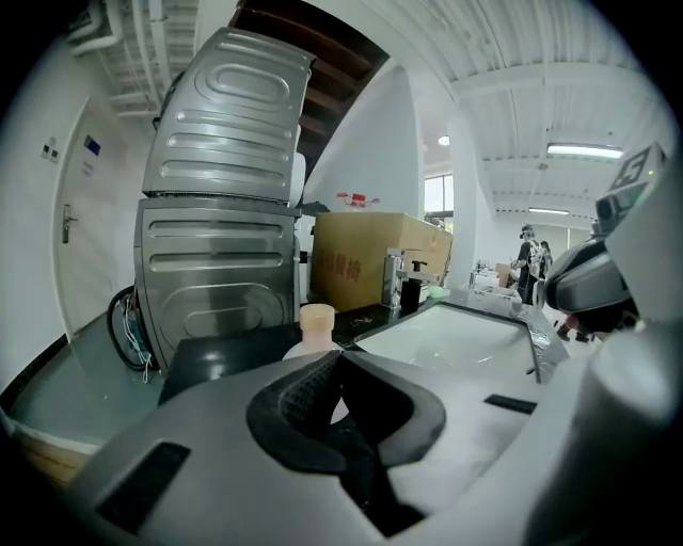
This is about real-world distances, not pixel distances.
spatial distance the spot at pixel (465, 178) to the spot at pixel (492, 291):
1161 mm
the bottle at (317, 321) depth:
124 mm
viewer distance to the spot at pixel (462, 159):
1268 mm
